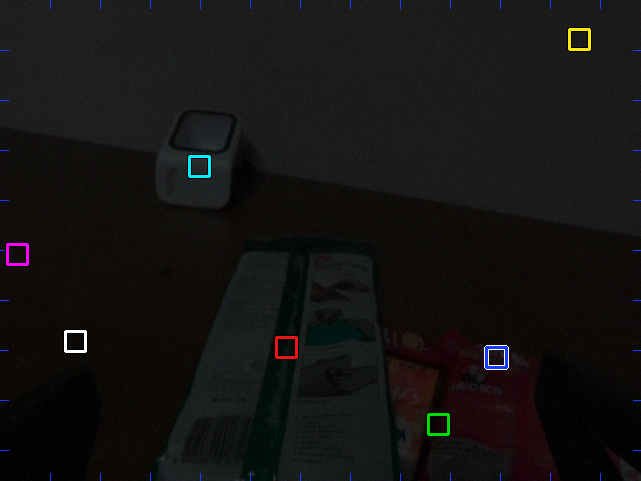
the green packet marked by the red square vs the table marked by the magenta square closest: green packet
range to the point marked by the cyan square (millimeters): 491
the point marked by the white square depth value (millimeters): 317
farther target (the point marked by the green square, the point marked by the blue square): point marked by the blue square
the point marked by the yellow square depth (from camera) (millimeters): 496
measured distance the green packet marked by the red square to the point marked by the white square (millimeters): 159
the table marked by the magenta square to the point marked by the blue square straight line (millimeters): 426
